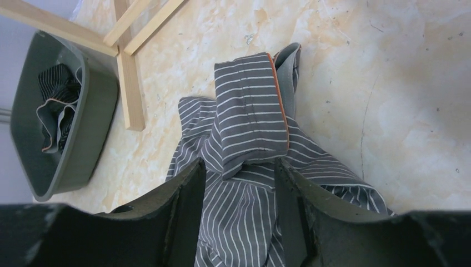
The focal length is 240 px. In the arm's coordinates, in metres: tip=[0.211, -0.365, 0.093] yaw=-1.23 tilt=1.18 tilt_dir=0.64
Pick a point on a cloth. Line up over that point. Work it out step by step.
Cloth: pixel (59, 85)
Spot straight below the gripper: (246, 165)
Offset right in the image: about -0.411 m
Offset up in the image: about 0.164 m
Image right, in the arm's axes = (cos(yaw), sin(yaw)) = (cos(-1.23), sin(-1.23)) = (0.334, -0.942)
Image up, in the arm's axes = (-sin(yaw), cos(yaw)) = (0.942, 0.334)
Move = offset right * image right + offset up * image up = -0.411 * (0.334, -0.942) + 0.164 * (0.942, 0.334) = (0.017, 0.442) m
Goal = tip + move = (0.211, -0.365) + (0.017, 0.442) = (0.228, 0.077) m
Length of the move = sqrt(0.017^2 + 0.442^2) = 0.442 m
Lined up already (within 0.02 m)? 0.442 >= 0.02, so no
